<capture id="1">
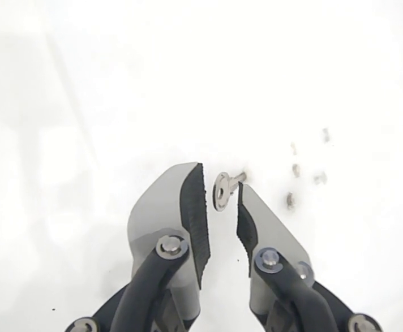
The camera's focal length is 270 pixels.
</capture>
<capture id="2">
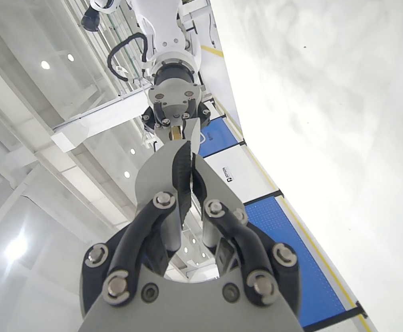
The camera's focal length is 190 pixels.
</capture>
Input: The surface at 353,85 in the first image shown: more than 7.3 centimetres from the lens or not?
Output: Yes
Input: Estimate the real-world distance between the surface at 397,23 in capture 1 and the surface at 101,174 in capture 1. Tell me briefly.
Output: Estimated: 20 centimetres.
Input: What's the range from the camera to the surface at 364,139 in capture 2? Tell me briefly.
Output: Looks like 21 centimetres.
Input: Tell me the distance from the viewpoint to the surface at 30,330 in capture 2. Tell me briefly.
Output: Around 253 centimetres.
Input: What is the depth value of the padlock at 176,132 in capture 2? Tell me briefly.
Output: 22 centimetres or so.
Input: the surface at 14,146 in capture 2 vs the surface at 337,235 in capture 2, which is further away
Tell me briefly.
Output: The surface at 14,146 in capture 2 is further away.
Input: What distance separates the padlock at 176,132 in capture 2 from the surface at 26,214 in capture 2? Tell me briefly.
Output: Around 379 centimetres.
